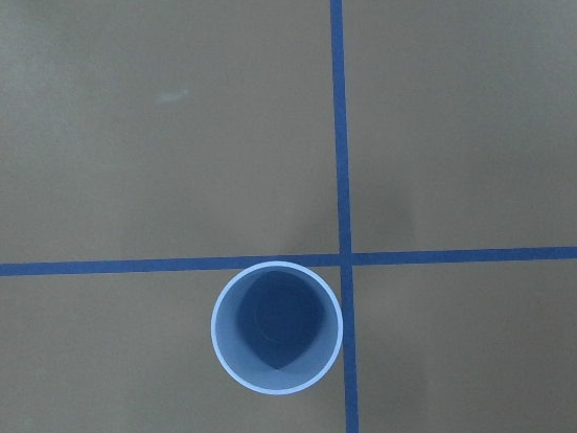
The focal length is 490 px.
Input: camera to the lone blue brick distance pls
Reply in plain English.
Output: This photo doesn't show any lone blue brick.
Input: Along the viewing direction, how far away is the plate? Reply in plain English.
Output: No plate in view, so I can't say.
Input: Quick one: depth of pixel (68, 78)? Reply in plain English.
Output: I'd estimate 42.9 cm.
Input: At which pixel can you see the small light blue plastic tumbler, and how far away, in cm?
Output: (275, 326), 39.4 cm
